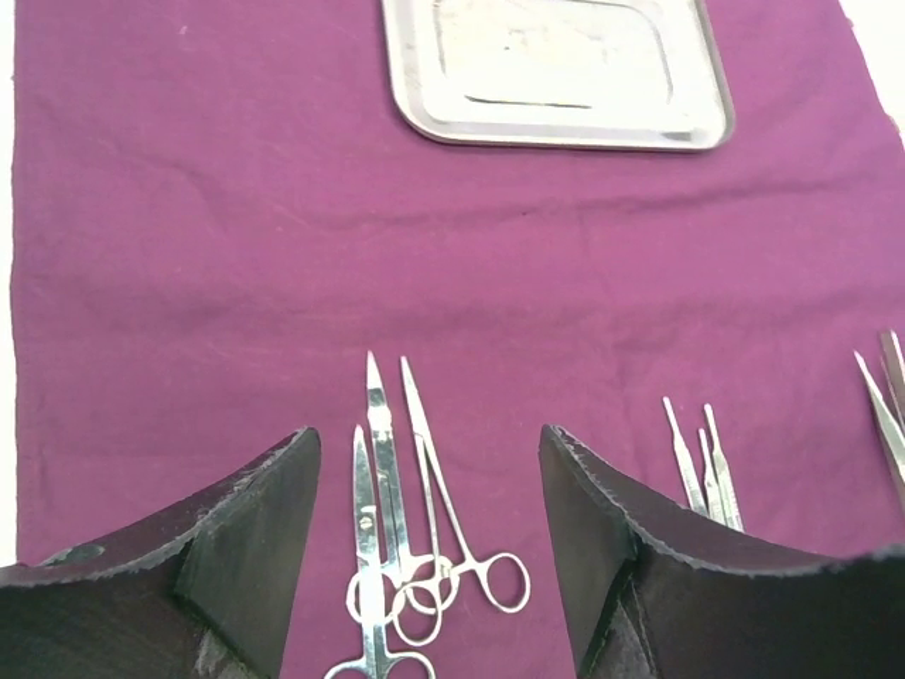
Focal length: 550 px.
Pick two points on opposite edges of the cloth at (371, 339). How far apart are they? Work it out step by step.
True size ≈ 51.3 cm
Opposite edges: (16, 339), (876, 339)
Apparent size = 876 − 16 = 860 px
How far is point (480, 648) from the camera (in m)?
0.27
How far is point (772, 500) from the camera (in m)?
0.33
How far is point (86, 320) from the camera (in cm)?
26.5
